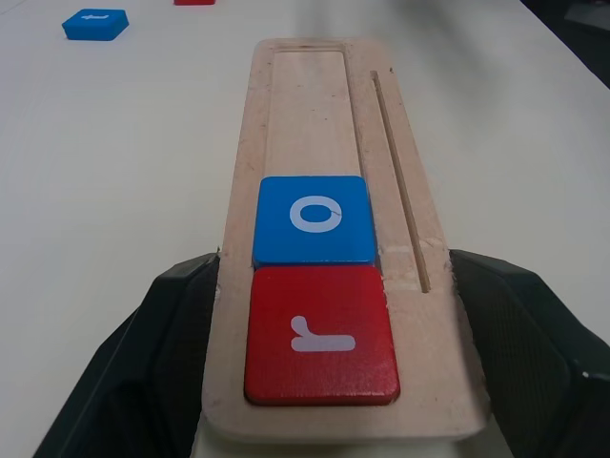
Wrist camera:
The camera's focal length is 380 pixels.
Q: Which is at a greater distance from the camera, the surface at (126, 34) or the surface at (560, 310)?
A: The surface at (126, 34).
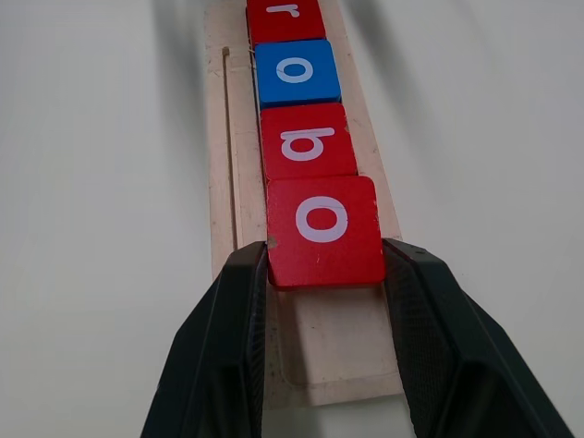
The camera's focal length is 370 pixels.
Q: Which is at a greater distance from the camera, the surface at (242, 333) or the surface at (310, 52)?
A: The surface at (310, 52).
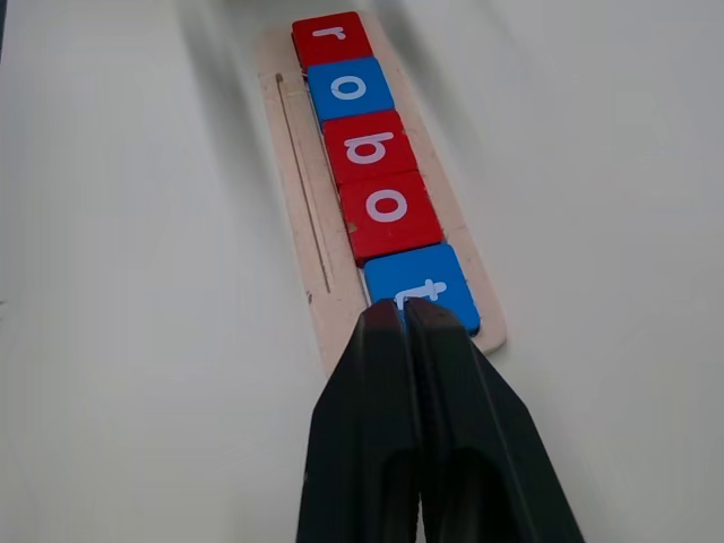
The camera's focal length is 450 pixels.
Q: Which is at a greater distance from the camera, the surface at (226, 299) or the surface at (149, 520)?
A: The surface at (226, 299).
